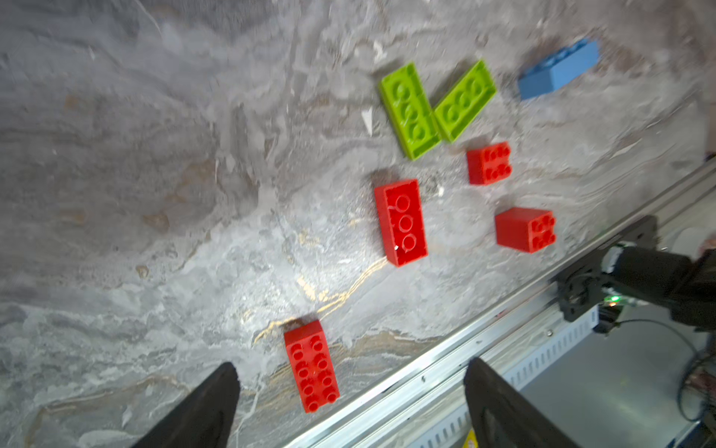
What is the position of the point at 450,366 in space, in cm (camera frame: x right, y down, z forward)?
(11.1, 14.4, 28.0)

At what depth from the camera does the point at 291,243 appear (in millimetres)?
199

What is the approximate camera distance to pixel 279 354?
0.21 meters

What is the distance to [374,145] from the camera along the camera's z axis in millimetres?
209

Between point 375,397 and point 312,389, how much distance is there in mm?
85

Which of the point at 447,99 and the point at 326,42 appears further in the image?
the point at 447,99

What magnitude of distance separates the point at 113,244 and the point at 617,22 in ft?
1.69

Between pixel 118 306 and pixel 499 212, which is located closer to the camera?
pixel 118 306

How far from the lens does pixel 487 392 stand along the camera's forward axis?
0.08 meters

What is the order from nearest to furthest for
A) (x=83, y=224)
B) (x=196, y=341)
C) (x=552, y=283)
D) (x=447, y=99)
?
1. (x=83, y=224)
2. (x=196, y=341)
3. (x=447, y=99)
4. (x=552, y=283)

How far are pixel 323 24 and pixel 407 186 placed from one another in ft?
0.42

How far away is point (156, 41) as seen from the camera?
0.15m

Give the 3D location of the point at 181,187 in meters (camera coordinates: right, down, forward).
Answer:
(-0.114, -0.026, 0.168)

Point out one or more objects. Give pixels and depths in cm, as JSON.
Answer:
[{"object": "metal rail", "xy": [446, 360], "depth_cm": 27.6}, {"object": "long red lego", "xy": [310, 364], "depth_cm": 20.1}]

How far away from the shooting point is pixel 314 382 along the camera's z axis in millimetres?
203

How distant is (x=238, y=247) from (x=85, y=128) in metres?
0.11

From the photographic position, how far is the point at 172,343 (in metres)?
0.18

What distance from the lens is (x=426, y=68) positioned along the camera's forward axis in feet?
0.70
